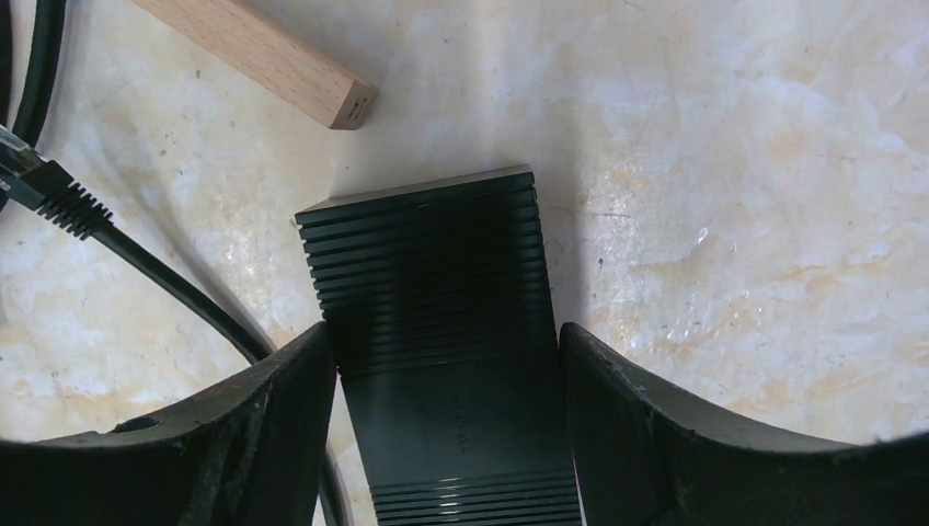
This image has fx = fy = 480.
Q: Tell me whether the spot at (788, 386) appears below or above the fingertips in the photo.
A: The spot at (788, 386) appears below the fingertips in the photo.
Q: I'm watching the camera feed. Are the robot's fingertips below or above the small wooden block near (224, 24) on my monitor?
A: The robot's fingertips appear below the small wooden block near (224, 24) in the camera image.
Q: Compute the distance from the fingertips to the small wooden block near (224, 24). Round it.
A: Close to 0.10 metres.
